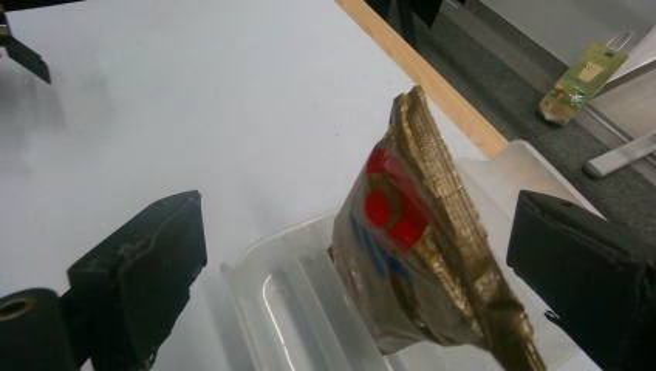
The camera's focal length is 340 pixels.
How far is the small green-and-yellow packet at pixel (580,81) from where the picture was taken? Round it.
128cm
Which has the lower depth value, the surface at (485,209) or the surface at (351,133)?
The surface at (485,209)
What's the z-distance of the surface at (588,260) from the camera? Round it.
7cm
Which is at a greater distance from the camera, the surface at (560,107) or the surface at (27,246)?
The surface at (560,107)
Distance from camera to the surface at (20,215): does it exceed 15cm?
Yep
